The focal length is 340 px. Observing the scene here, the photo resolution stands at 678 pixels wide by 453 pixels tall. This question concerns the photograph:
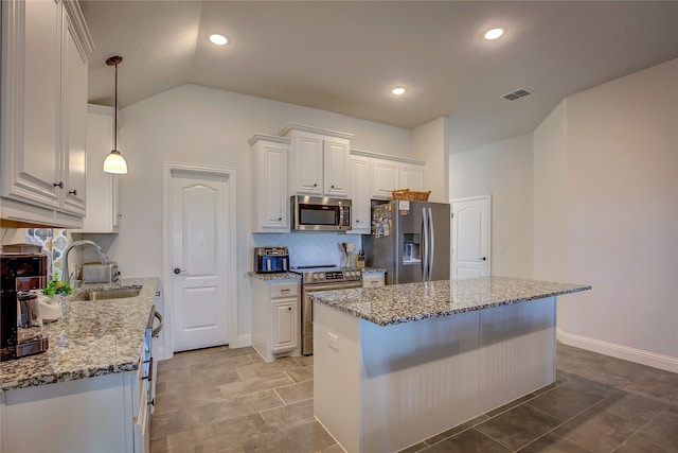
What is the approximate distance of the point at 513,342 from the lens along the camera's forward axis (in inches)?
104

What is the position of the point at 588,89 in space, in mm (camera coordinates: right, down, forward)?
(2865, -1569, 3848)

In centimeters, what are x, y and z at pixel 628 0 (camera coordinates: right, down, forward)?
(210, -164, 243)

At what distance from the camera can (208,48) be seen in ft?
10.1

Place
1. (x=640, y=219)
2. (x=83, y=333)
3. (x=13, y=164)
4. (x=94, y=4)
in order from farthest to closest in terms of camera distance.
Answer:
(x=640, y=219)
(x=94, y=4)
(x=83, y=333)
(x=13, y=164)

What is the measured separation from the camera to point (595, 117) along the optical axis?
12.5 feet

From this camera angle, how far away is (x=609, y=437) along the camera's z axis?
220 cm

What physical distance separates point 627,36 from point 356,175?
9.51ft

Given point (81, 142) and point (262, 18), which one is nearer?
point (81, 142)

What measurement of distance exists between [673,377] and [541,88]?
3.16 meters

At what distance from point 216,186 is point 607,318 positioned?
4661 millimetres

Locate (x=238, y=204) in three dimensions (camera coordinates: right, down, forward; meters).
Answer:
(-1.19, -0.27, 4.00)

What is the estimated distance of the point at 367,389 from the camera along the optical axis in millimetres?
1930

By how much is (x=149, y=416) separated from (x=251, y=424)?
25.7 inches

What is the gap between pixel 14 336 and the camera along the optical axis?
1281 millimetres

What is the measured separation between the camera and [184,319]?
377 cm

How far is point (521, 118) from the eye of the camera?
470 cm

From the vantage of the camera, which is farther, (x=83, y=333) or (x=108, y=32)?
(x=108, y=32)

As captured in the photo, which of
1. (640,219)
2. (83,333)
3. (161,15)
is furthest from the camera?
(640,219)

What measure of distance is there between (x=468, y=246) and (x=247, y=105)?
4570 millimetres

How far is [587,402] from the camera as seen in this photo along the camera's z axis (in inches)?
104

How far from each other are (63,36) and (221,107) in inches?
102

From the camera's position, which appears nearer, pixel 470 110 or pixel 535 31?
pixel 535 31
